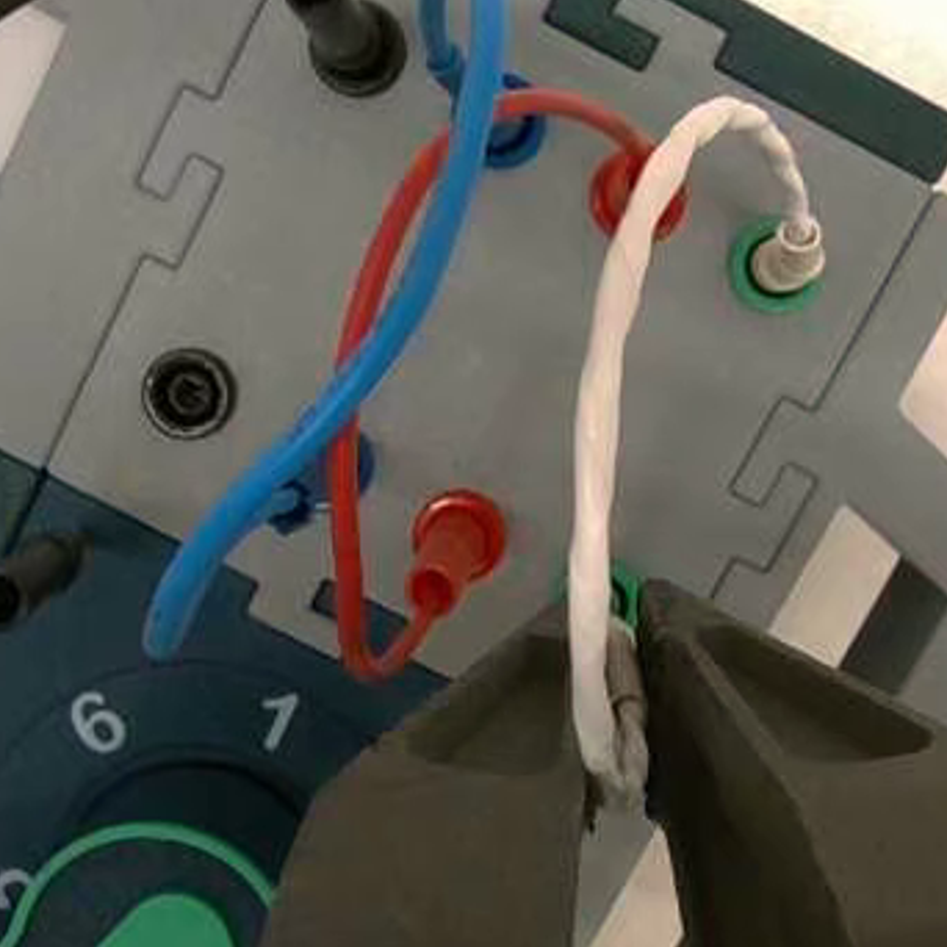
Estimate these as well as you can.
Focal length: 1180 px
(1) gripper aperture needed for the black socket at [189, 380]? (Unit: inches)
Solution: 0.5 inches, roughly.
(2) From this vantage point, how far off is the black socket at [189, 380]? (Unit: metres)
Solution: That's 0.176 metres.
